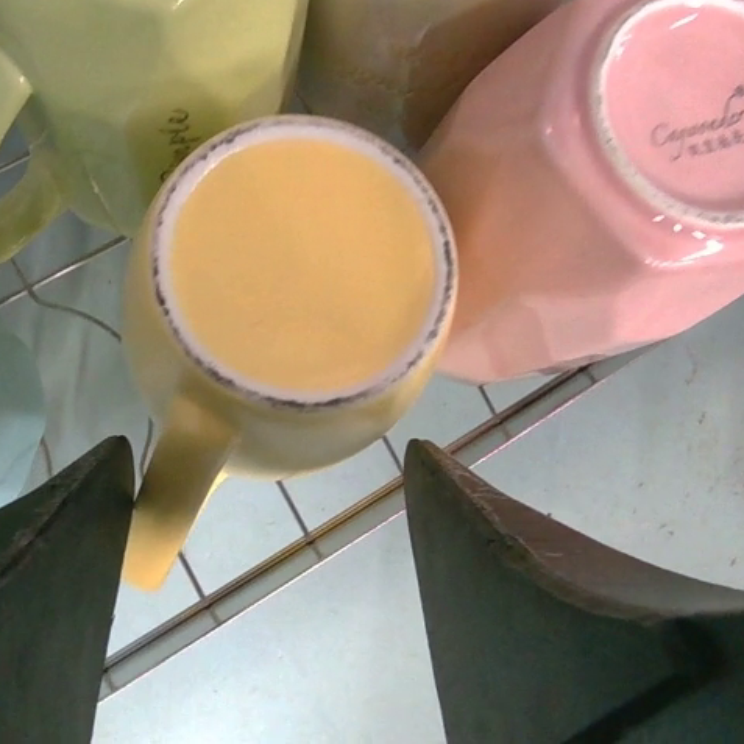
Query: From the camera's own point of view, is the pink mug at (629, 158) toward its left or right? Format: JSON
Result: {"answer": "right"}
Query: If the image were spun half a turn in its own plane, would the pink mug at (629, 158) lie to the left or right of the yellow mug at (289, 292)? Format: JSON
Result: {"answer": "left"}
